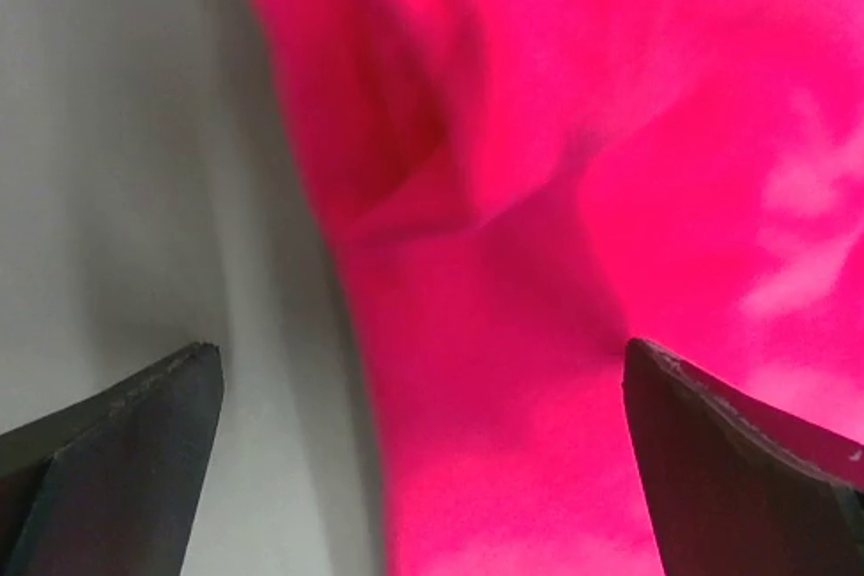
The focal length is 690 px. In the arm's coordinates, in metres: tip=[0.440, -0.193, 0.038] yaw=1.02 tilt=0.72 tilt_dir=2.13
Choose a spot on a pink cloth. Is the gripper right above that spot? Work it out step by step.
Pink cloth: at (698, 100)
Where the gripper would land: (418, 357)
Error right in the image ≈ 0.048 m
Error up in the image ≈ 0.053 m
Image right, in the arm's axes = (cos(yaw), sin(yaw)) = (cos(1.02), sin(1.02)) = (0.523, 0.852)
Image up, in the arm's axes = (-sin(yaw), cos(yaw)) = (-0.852, 0.523)
Move = error right * image right + error up * image up = 0.048 * (0.523, 0.852) + 0.053 * (-0.852, 0.523) = (-0.020, 0.069) m
Target = tip + move = (0.440, -0.193) + (-0.020, 0.069) = (0.420, -0.124) m
Distance to move = sqrt((-0.020)^2 + 0.069^2) = 0.072 m
Lined up (within 0.02 m)? 0.072 >= 0.02, so no
